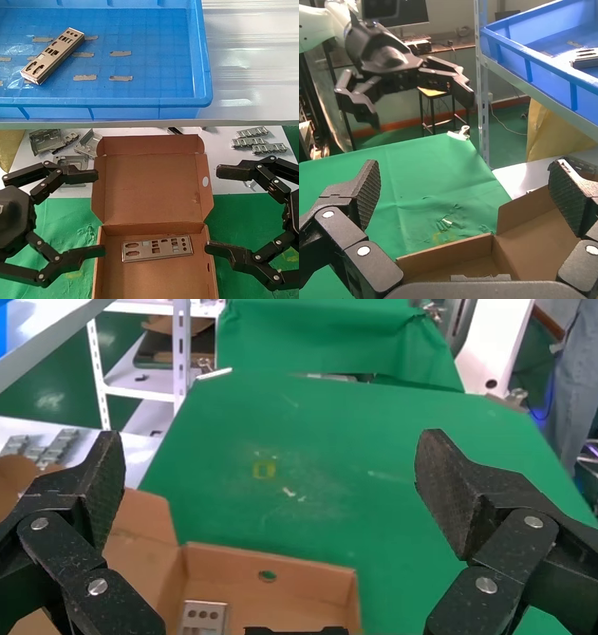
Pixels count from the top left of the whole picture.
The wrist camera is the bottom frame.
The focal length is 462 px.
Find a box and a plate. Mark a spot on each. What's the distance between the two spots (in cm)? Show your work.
Box: pixel (263, 589), depth ≈ 47.7 cm
Plate: pixel (201, 618), depth ≈ 44.7 cm
Gap across the image ≈ 6.5 cm
Depth gap = 47.7 - 44.7 = 3.0 cm
Straight-line distance = √(gap across the image² + depth gap²) = √(6.5² + 3.0²) = 7.2 cm
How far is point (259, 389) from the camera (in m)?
0.82
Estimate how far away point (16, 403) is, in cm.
207.5
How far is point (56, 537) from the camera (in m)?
0.10
